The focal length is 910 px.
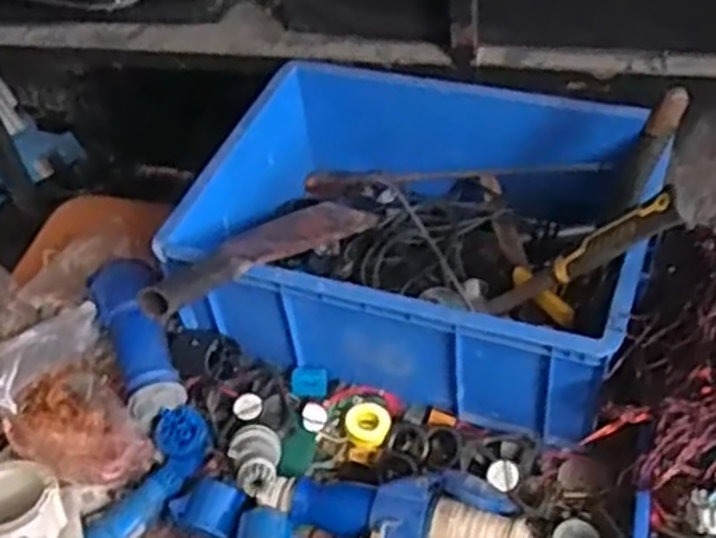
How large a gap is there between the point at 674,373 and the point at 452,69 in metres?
0.498

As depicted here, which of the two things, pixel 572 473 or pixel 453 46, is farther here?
pixel 453 46

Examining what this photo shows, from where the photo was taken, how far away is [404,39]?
115.1cm

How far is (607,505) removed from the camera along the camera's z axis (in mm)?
883

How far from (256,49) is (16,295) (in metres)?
0.435

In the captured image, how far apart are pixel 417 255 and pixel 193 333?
0.283 m

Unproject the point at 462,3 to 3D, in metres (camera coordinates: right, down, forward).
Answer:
(0.122, -0.309, 1.077)

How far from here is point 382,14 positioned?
1143mm

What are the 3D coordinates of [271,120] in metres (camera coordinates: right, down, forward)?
(-0.102, -0.177, 1.103)

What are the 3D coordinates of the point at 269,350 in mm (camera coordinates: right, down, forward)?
(-98, 90, 1012)

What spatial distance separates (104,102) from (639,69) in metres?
1.308

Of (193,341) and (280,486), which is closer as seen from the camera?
(280,486)

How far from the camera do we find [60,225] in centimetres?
126.9

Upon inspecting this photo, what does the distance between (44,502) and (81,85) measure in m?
1.357

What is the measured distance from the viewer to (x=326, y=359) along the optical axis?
99.7cm

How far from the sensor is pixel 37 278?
1.162 m

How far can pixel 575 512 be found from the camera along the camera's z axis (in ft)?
2.917

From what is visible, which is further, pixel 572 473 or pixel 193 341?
pixel 193 341

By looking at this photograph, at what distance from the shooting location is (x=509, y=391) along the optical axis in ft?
2.988

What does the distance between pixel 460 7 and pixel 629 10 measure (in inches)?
7.70

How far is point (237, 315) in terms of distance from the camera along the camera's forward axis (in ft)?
3.325
